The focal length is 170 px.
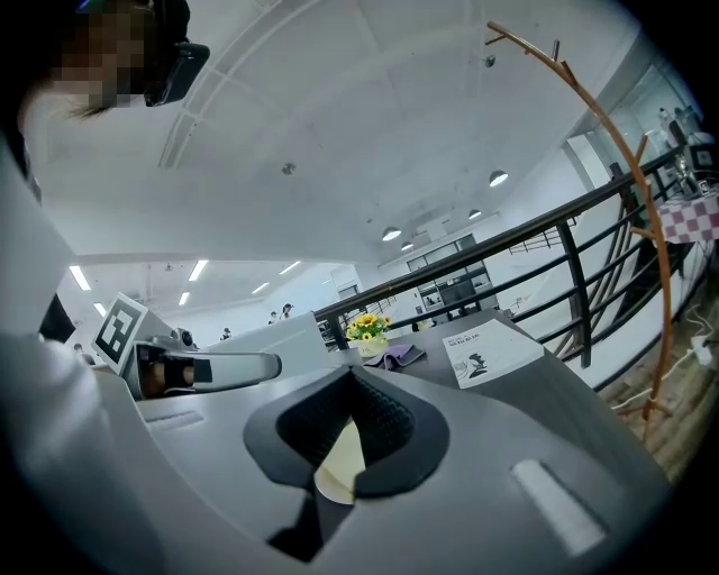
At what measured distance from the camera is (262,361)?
0.143 meters

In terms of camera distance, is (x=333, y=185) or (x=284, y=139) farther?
(x=333, y=185)

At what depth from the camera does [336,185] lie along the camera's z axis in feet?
10.388

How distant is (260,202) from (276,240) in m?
0.750

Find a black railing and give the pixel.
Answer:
[578, 283]

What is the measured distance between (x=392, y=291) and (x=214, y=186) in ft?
9.448

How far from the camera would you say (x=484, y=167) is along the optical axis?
3278mm

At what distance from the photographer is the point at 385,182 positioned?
3.509m

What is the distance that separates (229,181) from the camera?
210.2cm

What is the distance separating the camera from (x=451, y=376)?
0.329 metres

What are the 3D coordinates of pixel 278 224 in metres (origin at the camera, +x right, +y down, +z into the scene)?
(-1.407, -1.115, 2.855)

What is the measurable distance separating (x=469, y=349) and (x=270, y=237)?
119.30 inches

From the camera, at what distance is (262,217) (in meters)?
2.572

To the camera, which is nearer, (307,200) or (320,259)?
(307,200)

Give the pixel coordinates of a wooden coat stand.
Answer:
(660, 249)

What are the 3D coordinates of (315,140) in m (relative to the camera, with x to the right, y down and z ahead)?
(-0.633, -2.280, 2.178)

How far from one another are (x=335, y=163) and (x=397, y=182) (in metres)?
1.625

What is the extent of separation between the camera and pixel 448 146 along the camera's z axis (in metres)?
2.819

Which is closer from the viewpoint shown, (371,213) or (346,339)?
(346,339)
